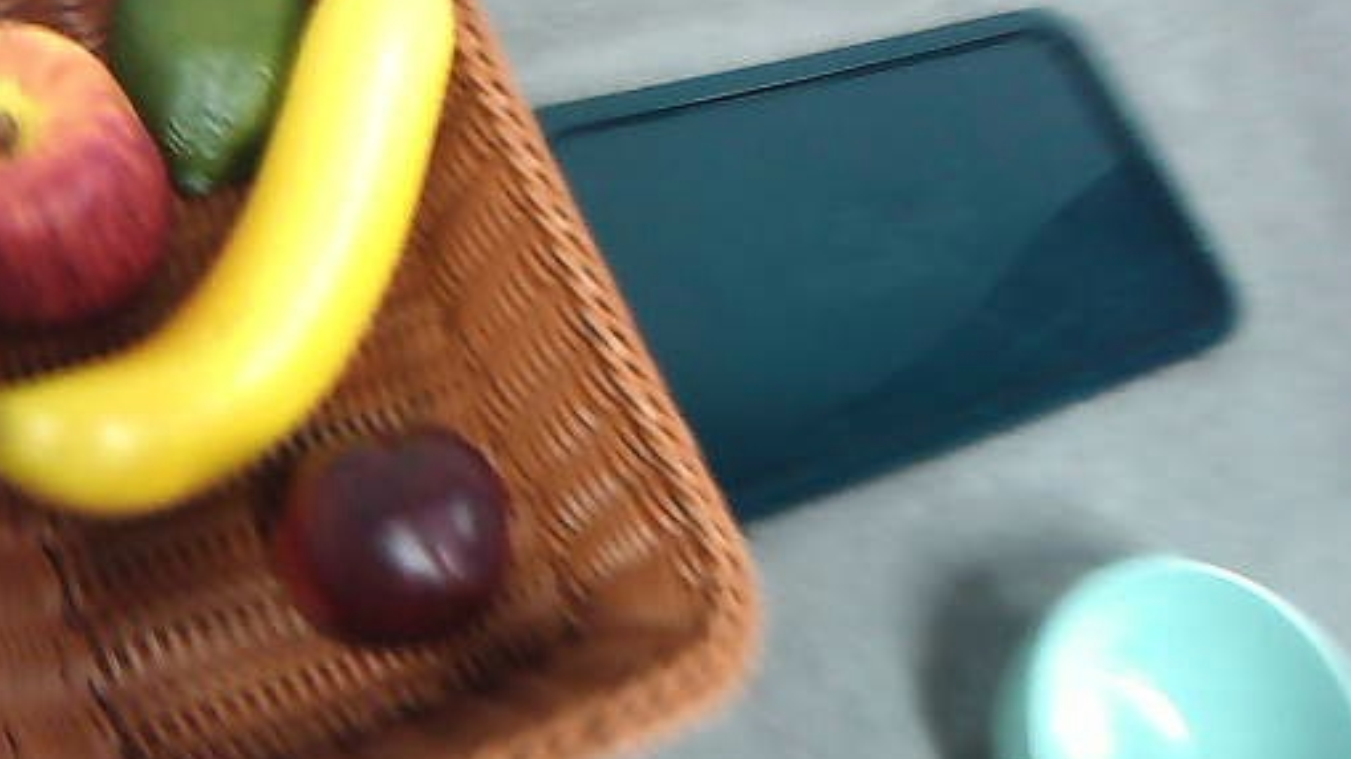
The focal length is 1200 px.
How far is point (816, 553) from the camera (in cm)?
40.2
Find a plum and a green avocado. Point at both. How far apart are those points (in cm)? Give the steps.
Plum: pixel (396, 534), depth ≈ 28.7 cm
Green avocado: pixel (205, 41), depth ≈ 33.2 cm
Gap across the image ≈ 14.8 cm
Depth gap = 33.2 - 28.7 = 4.5 cm
Distance = √(gap across the image² + depth gap²) = √(14.8² + 4.5²) = 15.5 cm
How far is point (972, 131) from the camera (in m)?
0.483
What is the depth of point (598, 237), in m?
0.417
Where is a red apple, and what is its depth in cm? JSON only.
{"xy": [14, 165], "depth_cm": 29.0}
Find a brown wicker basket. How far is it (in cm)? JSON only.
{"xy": [566, 362], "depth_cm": 34.7}
